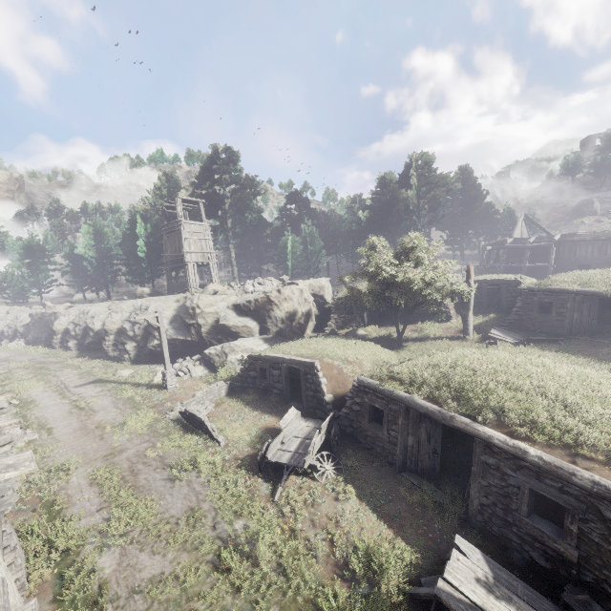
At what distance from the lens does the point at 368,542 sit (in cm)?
835

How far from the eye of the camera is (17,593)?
5.99 metres

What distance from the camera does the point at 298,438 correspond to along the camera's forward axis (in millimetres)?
11867

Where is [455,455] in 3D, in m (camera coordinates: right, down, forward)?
(5.56, 5.56, 11.30)

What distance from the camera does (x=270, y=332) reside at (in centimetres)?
2298

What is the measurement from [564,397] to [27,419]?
22.7 meters

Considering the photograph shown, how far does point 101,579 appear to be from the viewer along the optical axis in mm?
7547

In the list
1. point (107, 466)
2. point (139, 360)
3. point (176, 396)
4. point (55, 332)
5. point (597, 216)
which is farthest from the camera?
point (597, 216)

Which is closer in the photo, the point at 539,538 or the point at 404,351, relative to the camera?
the point at 539,538

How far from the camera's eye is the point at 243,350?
2100cm

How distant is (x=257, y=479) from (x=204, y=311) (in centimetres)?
1378

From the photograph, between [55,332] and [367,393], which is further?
[55,332]

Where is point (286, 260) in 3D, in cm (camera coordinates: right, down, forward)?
(-230, -560, 3772)

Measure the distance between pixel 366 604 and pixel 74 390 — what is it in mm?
19681

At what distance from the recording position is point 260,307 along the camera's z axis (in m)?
22.3

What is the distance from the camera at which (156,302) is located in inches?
1004

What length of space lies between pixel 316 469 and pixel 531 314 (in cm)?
1738

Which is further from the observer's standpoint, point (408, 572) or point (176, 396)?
point (176, 396)

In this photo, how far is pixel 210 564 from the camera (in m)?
7.80

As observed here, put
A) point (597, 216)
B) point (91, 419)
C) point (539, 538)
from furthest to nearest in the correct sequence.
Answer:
point (597, 216)
point (91, 419)
point (539, 538)

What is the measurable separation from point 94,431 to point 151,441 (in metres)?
3.28

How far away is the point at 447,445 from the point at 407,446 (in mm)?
2192

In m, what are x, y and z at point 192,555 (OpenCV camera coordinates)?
(-2.99, 6.59, 8.07)
